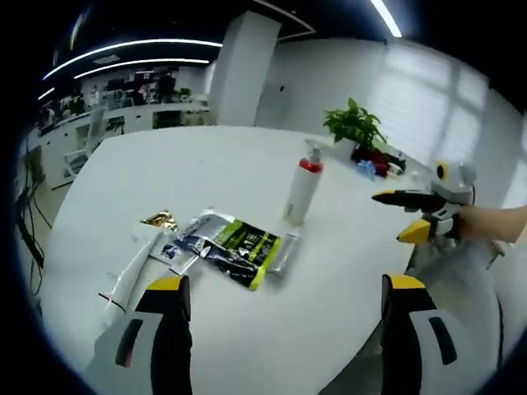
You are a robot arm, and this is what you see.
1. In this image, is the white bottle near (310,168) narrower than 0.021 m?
no
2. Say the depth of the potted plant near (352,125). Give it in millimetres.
The camera is 898 mm from the potted plant near (352,125).
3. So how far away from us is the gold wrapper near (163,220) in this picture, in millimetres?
Roughly 262 mm.
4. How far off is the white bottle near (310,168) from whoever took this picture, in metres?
It's roughly 0.290 m from the lens.
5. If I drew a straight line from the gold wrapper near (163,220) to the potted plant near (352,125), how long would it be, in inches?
Close to 40.2 in.
